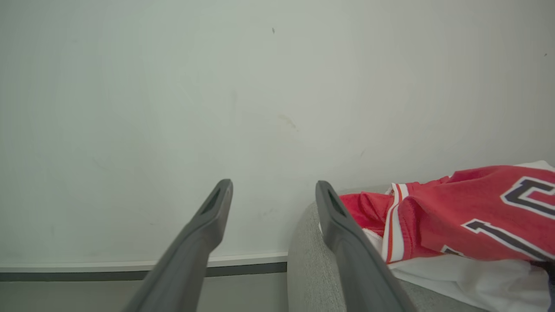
Tell me the distance from the camera to the white cloth @ x=476, y=277.
Answer:
0.171 metres
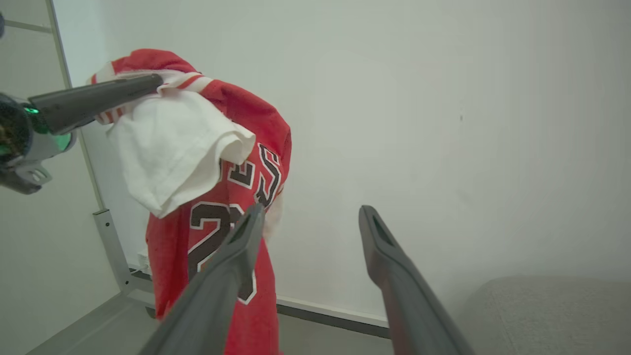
Tell me the distance from the camera to pixel x=221, y=256.
Answer:
0.079 metres
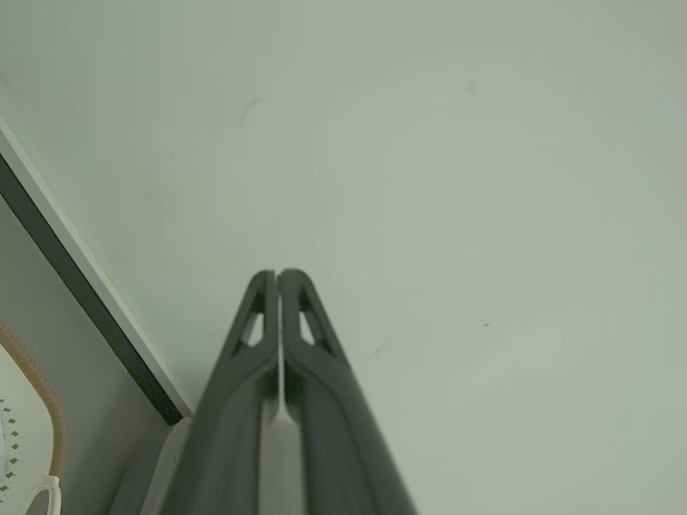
Tell me the distance from the camera to pixel x=7, y=435.
Answer:
0.431 metres
